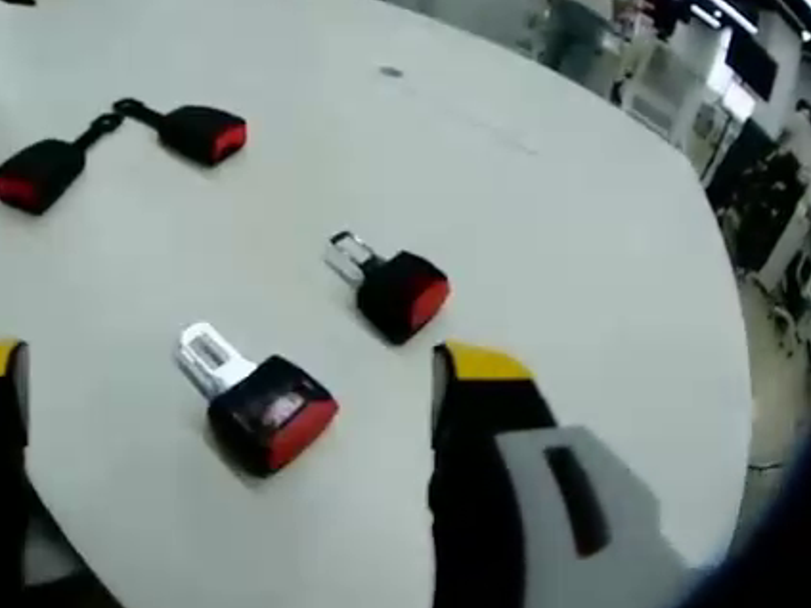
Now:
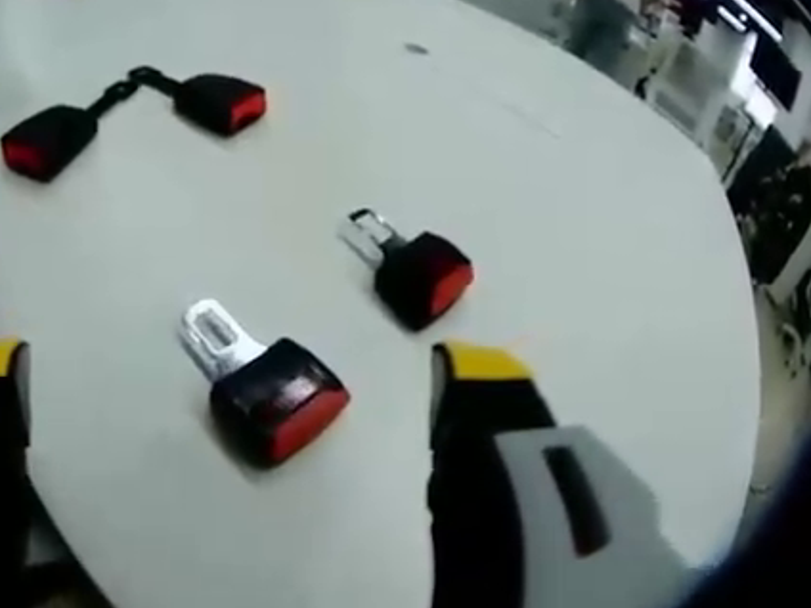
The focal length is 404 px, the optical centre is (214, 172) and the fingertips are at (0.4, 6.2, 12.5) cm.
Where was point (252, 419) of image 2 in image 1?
[250, 431]
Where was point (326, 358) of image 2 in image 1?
[314, 372]
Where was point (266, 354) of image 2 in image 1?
[258, 371]
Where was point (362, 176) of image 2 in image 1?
[340, 200]
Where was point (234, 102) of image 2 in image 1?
[216, 132]
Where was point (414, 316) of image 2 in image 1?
[395, 330]
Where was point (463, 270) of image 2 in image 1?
[440, 285]
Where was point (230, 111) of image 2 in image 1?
[213, 142]
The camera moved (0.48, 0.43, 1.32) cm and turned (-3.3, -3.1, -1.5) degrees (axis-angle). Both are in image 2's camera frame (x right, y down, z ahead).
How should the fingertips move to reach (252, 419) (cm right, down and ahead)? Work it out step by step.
In image 1: (250, 431)
Lens distortion: too large to triangulate
Depth by eye ~ 13.6 cm
Right of the camera ~ 1.5 cm
Down from the camera ~ 9.7 cm
Offset = (right, down, depth) - fingertips = (1.5, 9.7, 13.6) - (0.4, 6.2, 12.5) = (1.1, 3.5, 1.1) cm
Is that point where the fingertips would close? no
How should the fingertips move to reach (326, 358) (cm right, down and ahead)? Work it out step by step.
In image 1: (314, 372)
Lens distortion: too large to triangulate
Depth by eye ~ 18.2 cm
Right of the camera ~ 5.6 cm
Down from the camera ~ 9.4 cm
Offset = (right, down, depth) - fingertips = (5.6, 9.4, 18.2) - (0.4, 6.2, 12.5) = (5.2, 3.2, 5.7) cm
Is that point where the fingertips would close? no
